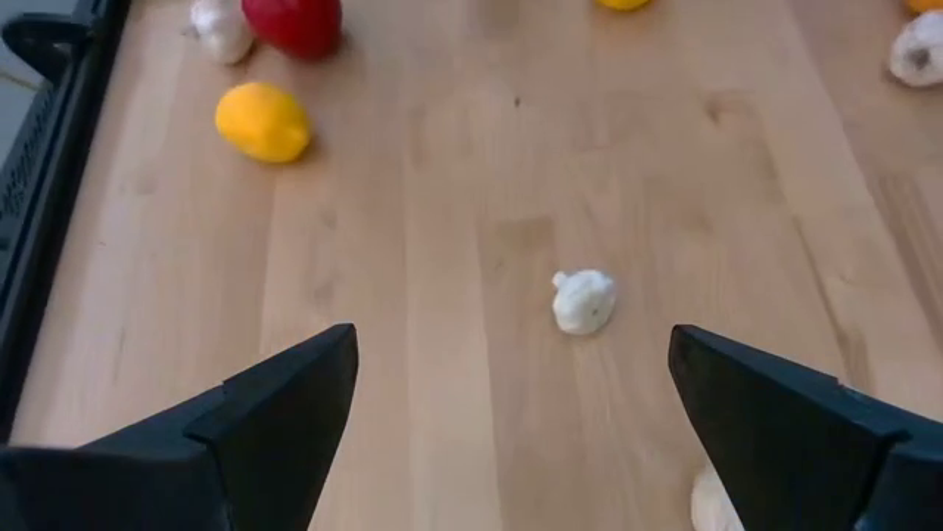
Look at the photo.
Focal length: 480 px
Question: Estimate the left/right move needed to align the gripper with the yellow lemon near (260,115).
Answer: 14.9 cm to the left

Question: The whitish garlic bulb near (705,506) - right of the hand or not? Answer yes or no.
Answer: yes

Question: In 3D, how far are the fingertips from the toy tomato near (296,24)?
Answer: 32.4 cm

Question: Measure how far the yellow lemon near (260,115) sits above or below the gripper's centerline in the wrist view.
Answer: 4.5 cm up

Question: Up or down relative to the camera picture to get the arm pointing at the whitish garlic bulb near (705,506)?
Answer: down

